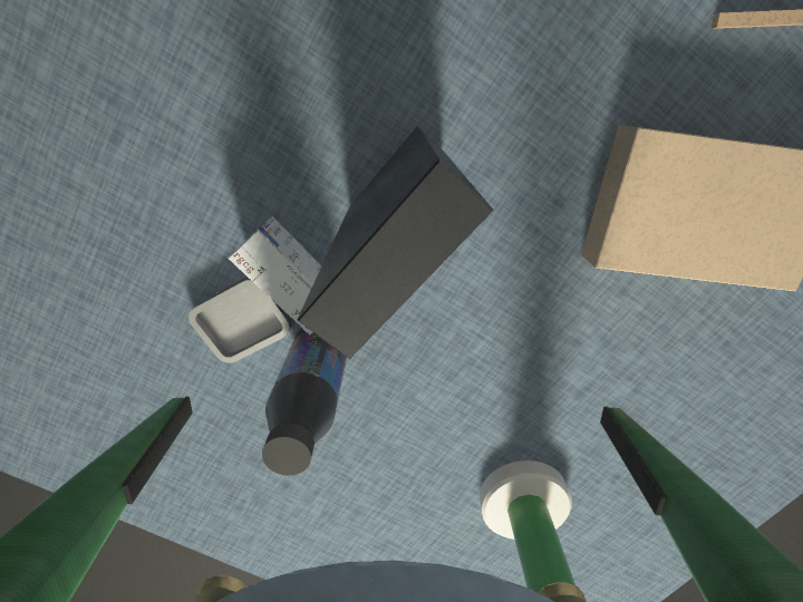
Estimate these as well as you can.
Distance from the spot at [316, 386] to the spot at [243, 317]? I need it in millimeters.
117mm
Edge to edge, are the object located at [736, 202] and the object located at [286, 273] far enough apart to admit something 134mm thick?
yes
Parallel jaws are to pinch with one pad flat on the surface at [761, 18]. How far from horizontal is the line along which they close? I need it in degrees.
90°
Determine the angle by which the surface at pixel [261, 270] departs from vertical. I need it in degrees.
90°
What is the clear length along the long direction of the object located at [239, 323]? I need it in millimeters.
61mm
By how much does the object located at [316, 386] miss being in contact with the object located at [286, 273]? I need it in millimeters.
8mm
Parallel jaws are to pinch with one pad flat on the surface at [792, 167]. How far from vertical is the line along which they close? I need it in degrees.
0°
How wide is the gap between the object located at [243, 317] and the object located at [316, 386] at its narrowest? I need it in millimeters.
7mm
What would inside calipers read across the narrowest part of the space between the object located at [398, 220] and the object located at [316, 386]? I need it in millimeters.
93mm
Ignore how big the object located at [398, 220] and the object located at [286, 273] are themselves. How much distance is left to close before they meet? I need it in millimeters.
51mm
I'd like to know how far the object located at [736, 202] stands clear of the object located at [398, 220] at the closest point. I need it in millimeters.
125mm
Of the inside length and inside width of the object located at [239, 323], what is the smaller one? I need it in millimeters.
47mm
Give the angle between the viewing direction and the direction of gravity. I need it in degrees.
23°
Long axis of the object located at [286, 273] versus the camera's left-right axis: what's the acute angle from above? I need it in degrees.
49°
